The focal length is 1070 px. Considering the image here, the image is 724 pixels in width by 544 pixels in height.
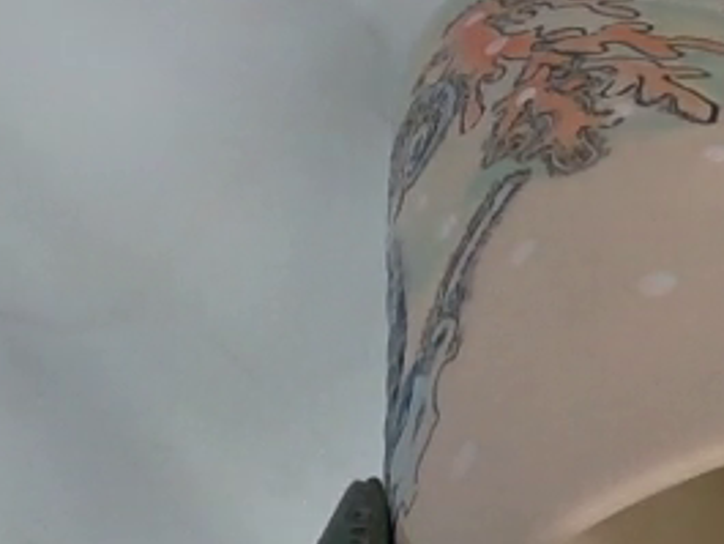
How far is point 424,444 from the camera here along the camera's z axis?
11.8 centimetres

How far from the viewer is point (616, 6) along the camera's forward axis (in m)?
0.167

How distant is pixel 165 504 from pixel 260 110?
12.1 cm

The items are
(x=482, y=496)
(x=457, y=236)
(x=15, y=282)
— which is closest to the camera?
(x=482, y=496)

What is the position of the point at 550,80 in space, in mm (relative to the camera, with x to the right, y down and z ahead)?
(27, -27, 153)

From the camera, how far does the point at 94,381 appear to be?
0.324 m

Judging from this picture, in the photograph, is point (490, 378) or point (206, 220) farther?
point (206, 220)

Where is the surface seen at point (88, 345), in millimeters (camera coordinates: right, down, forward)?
(-80, 22, 323)

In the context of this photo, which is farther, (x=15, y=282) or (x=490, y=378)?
(x=15, y=282)

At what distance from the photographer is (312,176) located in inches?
11.90

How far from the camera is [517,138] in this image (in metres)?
0.146

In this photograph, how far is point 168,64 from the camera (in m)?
0.306

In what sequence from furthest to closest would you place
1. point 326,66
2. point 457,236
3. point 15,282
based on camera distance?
point 15,282, point 326,66, point 457,236

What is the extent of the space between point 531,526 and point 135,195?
0.772ft

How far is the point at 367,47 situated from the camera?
0.295 meters

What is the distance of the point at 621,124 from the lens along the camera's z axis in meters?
0.136

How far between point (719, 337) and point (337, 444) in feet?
0.718

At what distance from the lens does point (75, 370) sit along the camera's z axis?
0.325 m

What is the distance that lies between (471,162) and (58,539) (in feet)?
0.771

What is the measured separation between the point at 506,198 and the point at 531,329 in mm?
26

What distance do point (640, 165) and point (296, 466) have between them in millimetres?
207

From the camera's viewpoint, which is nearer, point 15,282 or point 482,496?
point 482,496

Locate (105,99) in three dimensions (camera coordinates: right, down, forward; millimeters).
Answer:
(-71, -47, 311)
